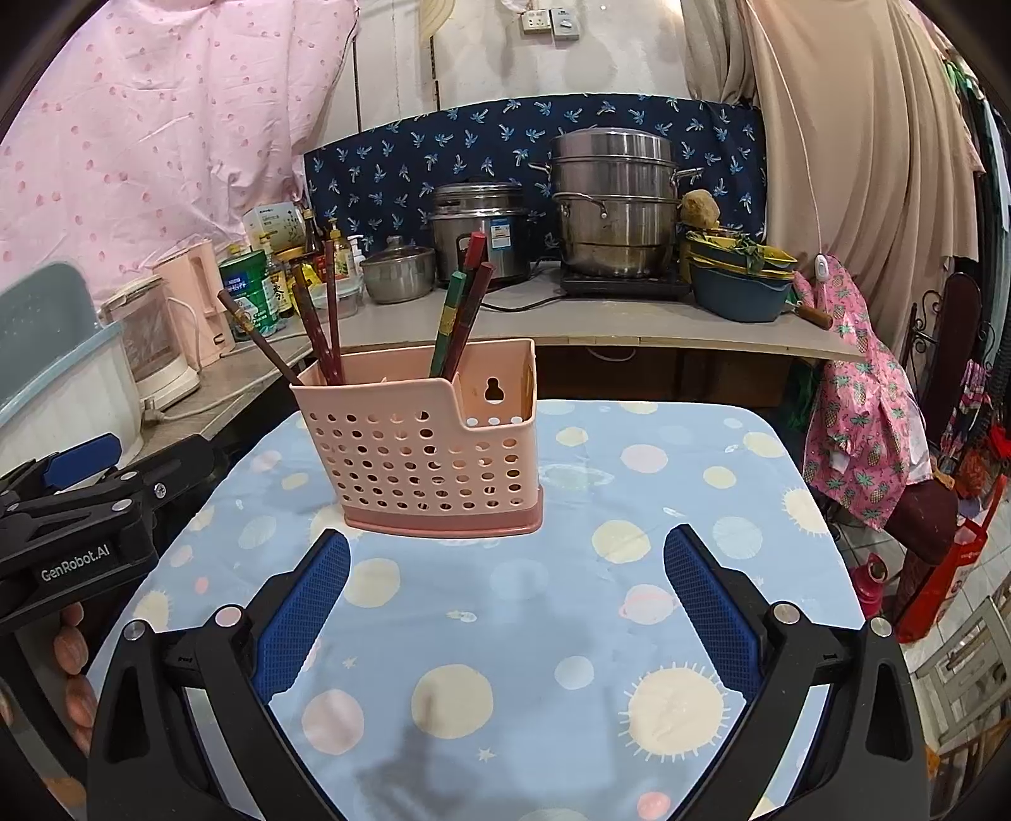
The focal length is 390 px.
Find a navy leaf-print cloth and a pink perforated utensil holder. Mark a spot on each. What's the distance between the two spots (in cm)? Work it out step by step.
Navy leaf-print cloth: pixel (377, 178), depth ≈ 101.0 cm
Pink perforated utensil holder: pixel (419, 454), depth ≈ 28.2 cm
Offset in the image plane ≈ 87.0 cm
Depth offset = 101.0 - 28.2 = 72.8 cm
Total distance = √(offset in the image plane² + depth offset²) = √(87.0² + 72.8²) = 113.4 cm
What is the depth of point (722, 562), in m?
0.263
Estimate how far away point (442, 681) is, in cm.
21.1
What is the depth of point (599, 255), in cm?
75.0
